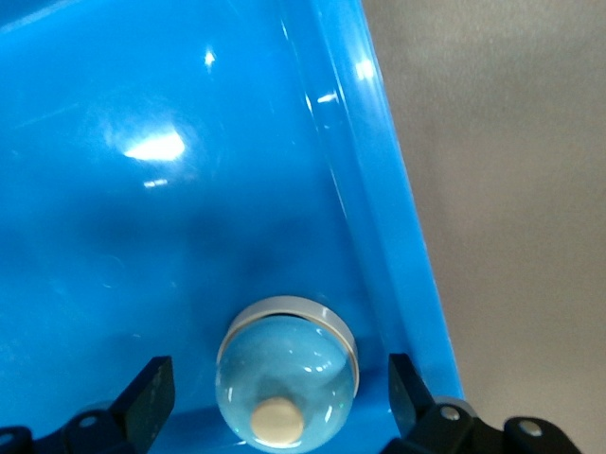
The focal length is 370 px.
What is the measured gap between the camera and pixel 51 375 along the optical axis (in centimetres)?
18.7

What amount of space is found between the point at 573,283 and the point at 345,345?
0.102 metres

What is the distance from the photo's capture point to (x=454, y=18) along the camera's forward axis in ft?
0.438

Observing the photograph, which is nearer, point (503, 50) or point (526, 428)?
point (526, 428)

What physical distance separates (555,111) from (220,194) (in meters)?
0.135

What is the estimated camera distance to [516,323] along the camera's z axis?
0.162 metres

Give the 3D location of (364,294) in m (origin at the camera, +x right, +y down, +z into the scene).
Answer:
(0.025, 0.028, 0.157)

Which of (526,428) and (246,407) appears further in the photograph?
(246,407)

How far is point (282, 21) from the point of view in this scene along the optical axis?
0.434 ft

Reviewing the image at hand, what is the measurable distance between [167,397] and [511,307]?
0.490ft

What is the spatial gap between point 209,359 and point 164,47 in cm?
13.8

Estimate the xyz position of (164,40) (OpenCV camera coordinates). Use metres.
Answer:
(-0.054, -0.073, 0.140)

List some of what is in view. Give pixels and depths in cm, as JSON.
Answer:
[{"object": "tray wall", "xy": [379, 189], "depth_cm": 12.1}, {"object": "pale-blue bell", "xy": [286, 383], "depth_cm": 13.3}]

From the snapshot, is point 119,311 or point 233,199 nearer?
point 233,199

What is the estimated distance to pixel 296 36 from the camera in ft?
0.432

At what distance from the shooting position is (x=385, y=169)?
0.119 metres

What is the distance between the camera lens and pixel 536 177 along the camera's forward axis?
14.5cm

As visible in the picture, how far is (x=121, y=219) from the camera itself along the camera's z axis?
6.27 inches
